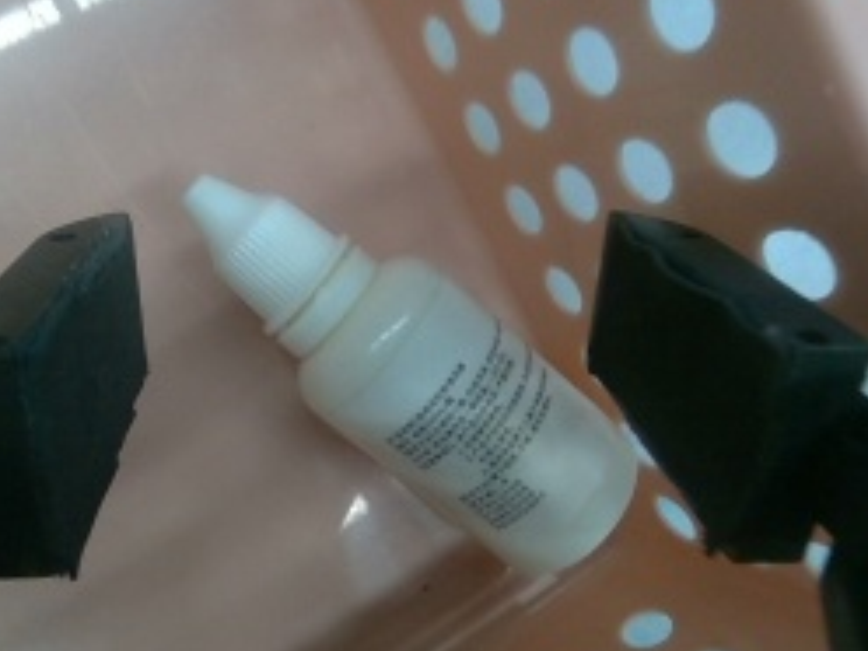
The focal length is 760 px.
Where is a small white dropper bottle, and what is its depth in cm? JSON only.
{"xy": [425, 379], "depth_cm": 11.1}
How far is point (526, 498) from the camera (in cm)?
11.5
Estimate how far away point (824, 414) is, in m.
0.069
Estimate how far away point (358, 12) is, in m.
0.136
